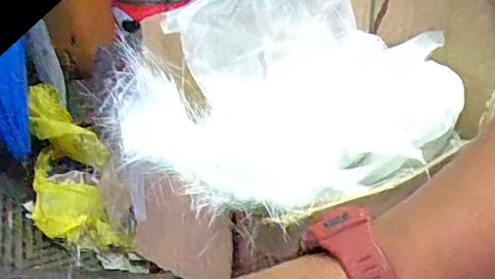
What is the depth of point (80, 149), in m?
0.675
